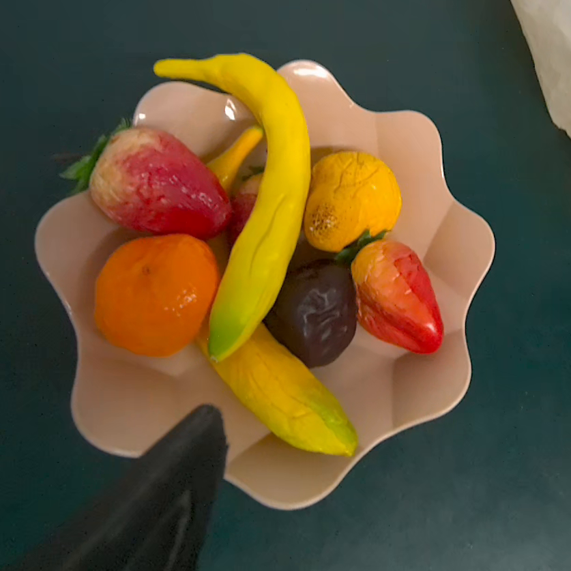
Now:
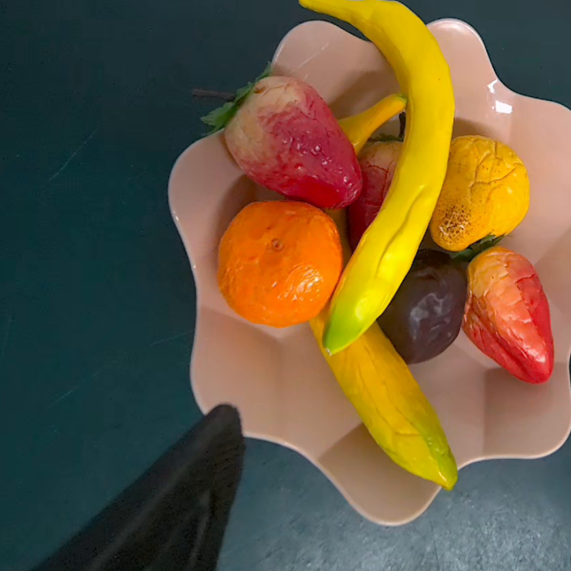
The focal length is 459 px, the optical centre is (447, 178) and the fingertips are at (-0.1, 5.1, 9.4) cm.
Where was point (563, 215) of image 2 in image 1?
[439, 203]
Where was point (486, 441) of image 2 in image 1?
[394, 416]
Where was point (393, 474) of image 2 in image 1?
[299, 461]
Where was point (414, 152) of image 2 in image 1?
[271, 167]
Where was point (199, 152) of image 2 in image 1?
[65, 211]
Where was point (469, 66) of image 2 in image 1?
[326, 96]
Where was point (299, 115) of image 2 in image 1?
[152, 153]
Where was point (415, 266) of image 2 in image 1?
[294, 269]
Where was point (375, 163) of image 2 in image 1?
[246, 191]
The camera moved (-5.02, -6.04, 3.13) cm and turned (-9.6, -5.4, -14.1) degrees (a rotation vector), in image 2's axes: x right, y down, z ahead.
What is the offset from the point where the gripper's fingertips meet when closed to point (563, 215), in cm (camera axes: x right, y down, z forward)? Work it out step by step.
In image 1: (439, 203)
Lens distortion: small
Without the rotation = (439, 203) rotated by (9.6, 5.4, 14.1) degrees = (486, 129)
Parallax in y = 129 − 215 = -86 px
Pixels from centre = 129 − 178 = -49 px
Depth = (focal length × move down − pixels from centre × move ahead) ÷ parallax = (459 × (-6.04) − (-49) × 3.13) ÷ (-86) = (-2772.36 − (-153.37)) ÷ (-86) = -2618.99 ÷ (-86) = 30.5 cm
Right of the camera ≈ 7.7 cm
Down from the camera ≈ 2.3 cm
Offset = (right, down, depth) − fingertips = (7.7, 2.3, 30.5) − (-0.1, 5.1, 9.4) = (7.8, -2.8, 21.1) cm
Between the fingers? no
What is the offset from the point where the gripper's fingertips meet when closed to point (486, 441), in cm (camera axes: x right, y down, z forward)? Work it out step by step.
In image 1: (394, 416)
Lens distortion: small
Without the rotation = (394, 416) rotated by (9.6, 5.4, 14.1) degrees = (396, 311)
Parallax in y = 311 − 441 = -130 px
Pixels from centre = 311 − 178 = 133 px
Depth = (focal length × move down − pixels from centre × move ahead) ÷ parallax = (459 × (-6.04) − 133 × 3.13) ÷ (-130) = (-2772.36 − 416.29) ÷ (-130) = -3188.65 ÷ (-130) = 24.5 cm
Right of the camera ≈ 2.0 cm
Down from the camera ≈ 13.1 cm
Offset = (right, down, depth) − fingertips = (2.0, 13.1, 24.5) − (-0.1, 5.1, 9.4) = (2.1, 8.0, 15.1) cm
Between the fingers? no
